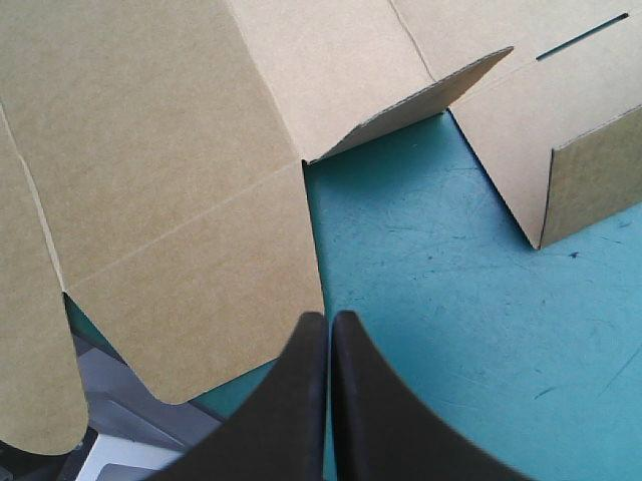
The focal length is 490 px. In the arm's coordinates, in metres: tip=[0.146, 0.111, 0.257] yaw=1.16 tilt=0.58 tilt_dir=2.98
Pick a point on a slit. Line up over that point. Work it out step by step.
Slit: pixel (618, 19)
Spot straight below the gripper: (366, 329)
Error right in the picture: about 0.155 m
Error up in the picture: about 0.193 m
Picture right, in the arm's axes = (cos(yaw), sin(yaw)) = (cos(1.16), sin(1.16)) = (0.399, 0.917)
Picture up, in the arm's axes = (-sin(yaw), cos(yaw)) = (-0.917, 0.399)
Move = error right * picture right + error up * picture up = 0.155 * (0.399, 0.917) + 0.193 * (-0.917, 0.399) = (-0.115, 0.219) m
Target = tip + move = (0.146, 0.111) + (-0.115, 0.219) = (0.031, 0.330) m
Length of the move = sqrt((-0.115)^2 + 0.219^2) = 0.247 m
Lined up before moving (within 0.02 m)? 0.247 >= 0.02, so no
